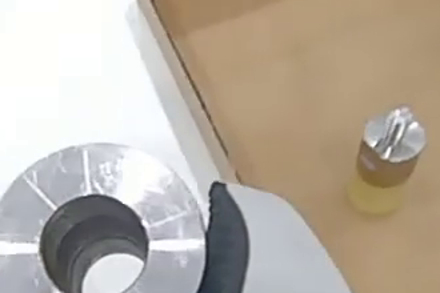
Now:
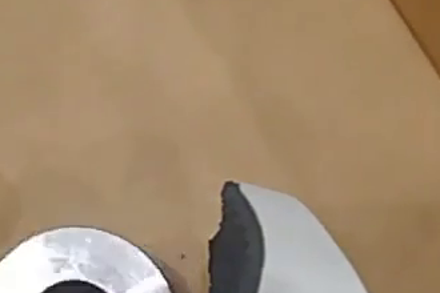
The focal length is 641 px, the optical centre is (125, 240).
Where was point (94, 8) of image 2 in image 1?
out of view
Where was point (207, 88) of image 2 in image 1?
out of view
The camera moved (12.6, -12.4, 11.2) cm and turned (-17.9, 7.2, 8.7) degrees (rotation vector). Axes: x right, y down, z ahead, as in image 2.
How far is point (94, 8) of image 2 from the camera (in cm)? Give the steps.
In image 1: out of view, so can't triangulate
Estimated depth ~ 17.5 cm
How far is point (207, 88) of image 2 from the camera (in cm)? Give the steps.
In image 1: out of view, so can't triangulate
Estimated depth ~ 16.7 cm
